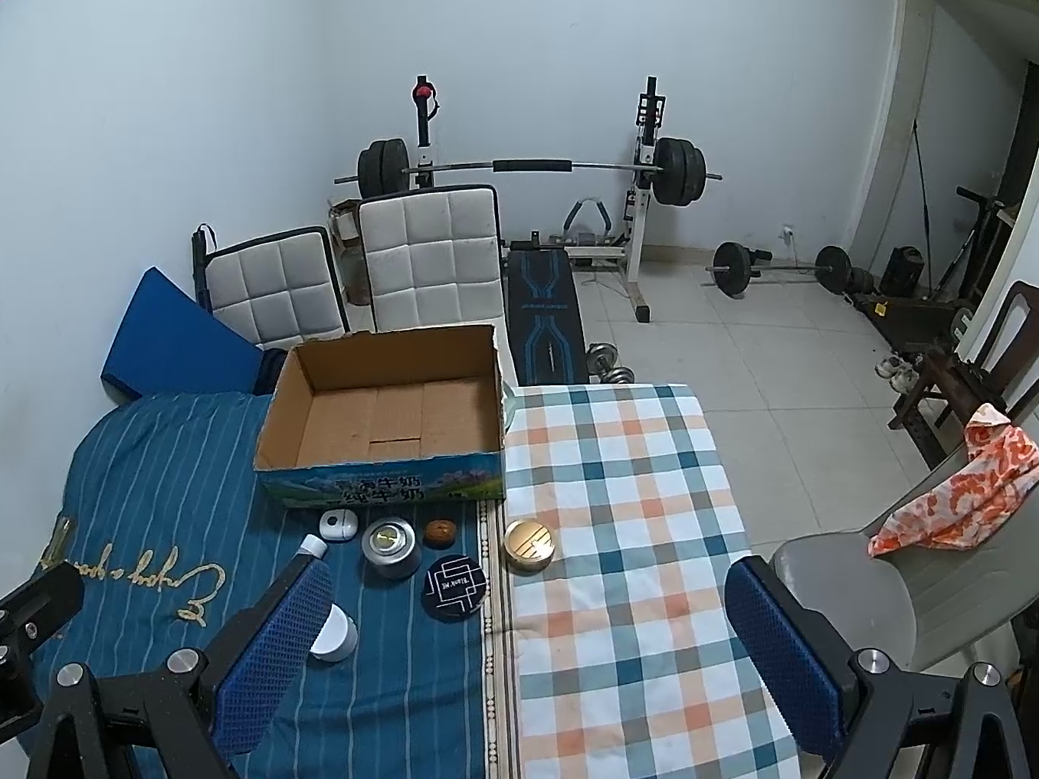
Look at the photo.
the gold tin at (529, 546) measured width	6.3 cm
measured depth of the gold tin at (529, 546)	56.5 cm
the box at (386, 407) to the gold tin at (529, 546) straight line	33.5 cm
